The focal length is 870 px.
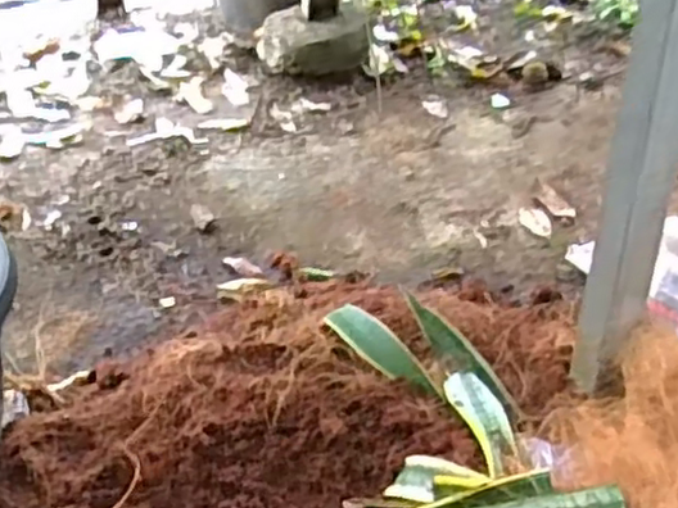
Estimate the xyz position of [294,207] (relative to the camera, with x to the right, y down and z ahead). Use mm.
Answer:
(-72, -76, 1401)

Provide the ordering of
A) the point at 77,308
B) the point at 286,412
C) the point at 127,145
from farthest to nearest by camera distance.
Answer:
the point at 127,145 → the point at 77,308 → the point at 286,412

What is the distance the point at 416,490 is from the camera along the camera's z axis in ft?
2.976

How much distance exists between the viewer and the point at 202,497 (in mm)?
917

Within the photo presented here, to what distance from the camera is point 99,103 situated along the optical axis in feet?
5.393

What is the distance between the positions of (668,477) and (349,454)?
1.041 ft

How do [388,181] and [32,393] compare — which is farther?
[388,181]

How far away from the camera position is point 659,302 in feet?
3.868

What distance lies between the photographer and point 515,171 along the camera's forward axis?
59.22 inches

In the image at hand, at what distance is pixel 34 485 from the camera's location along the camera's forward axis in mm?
888

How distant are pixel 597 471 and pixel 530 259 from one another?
0.467 meters

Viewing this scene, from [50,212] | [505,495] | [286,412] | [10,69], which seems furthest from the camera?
[10,69]

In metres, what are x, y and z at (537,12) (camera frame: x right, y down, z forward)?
(0.460, -0.565, 2.051)

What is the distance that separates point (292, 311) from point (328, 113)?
2.056 feet

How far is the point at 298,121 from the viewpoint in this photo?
1628mm

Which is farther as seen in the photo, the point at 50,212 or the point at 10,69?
the point at 10,69

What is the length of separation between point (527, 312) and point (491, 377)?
4.78 inches

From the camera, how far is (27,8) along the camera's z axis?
196.7 cm

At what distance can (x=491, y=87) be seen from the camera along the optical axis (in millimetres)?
1729

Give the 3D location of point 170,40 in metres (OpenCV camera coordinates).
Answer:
(-0.369, -0.467, 1.866)

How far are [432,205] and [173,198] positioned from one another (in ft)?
1.371

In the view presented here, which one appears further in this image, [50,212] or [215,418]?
[50,212]

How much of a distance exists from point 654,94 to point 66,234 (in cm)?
85.4
